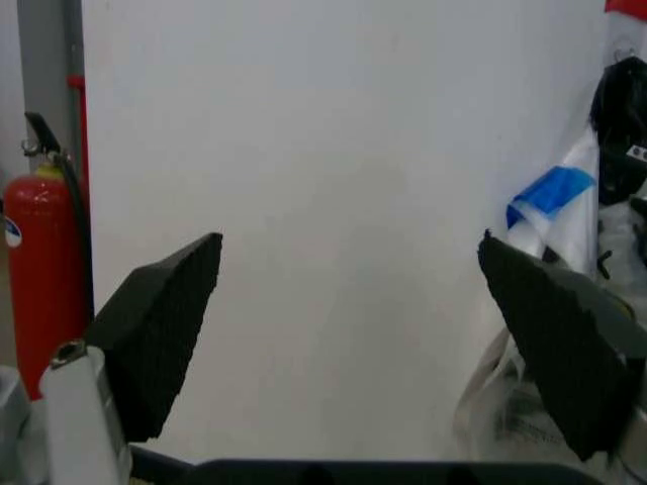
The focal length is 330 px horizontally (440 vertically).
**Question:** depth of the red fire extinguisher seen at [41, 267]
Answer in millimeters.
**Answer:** That's 591 mm.

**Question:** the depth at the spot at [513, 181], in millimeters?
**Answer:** Somewhere near 461 mm.

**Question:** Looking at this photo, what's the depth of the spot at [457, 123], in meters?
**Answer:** 0.464 m from the camera.

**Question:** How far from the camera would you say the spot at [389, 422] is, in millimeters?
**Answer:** It's 539 mm away.

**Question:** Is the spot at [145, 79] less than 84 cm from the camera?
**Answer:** yes

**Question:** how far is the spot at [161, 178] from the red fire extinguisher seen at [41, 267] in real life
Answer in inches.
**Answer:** About 10.5 in.

